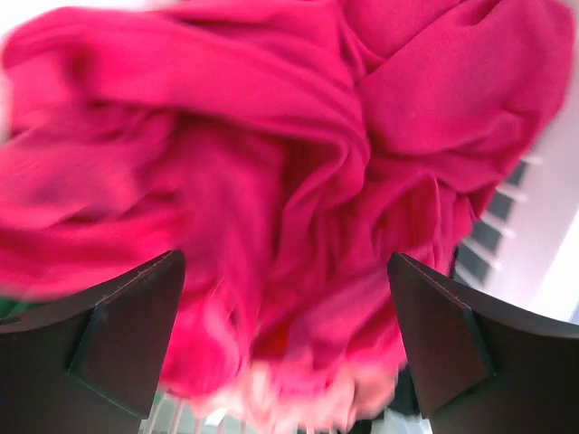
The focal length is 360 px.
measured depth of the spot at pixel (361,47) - 6.0 in
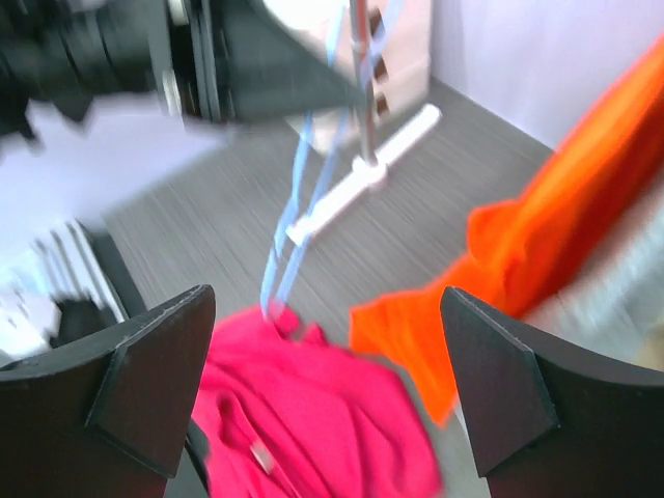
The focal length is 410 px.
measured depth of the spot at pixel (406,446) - 18.6 in
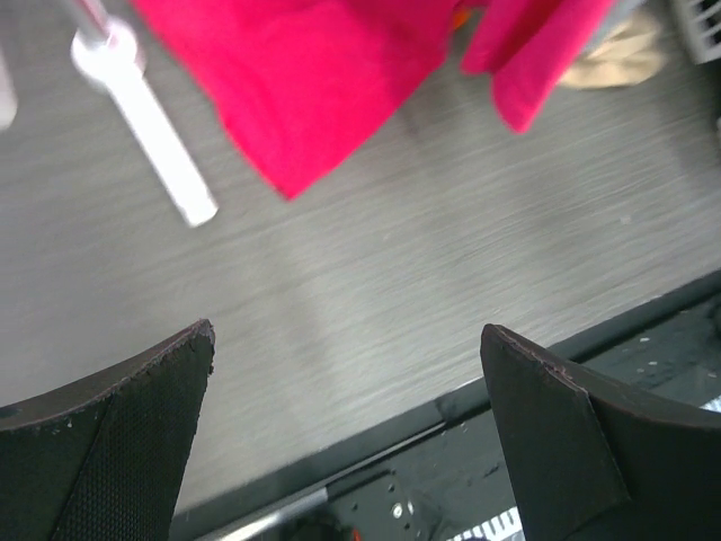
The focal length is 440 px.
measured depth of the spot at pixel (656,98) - 20.8 in
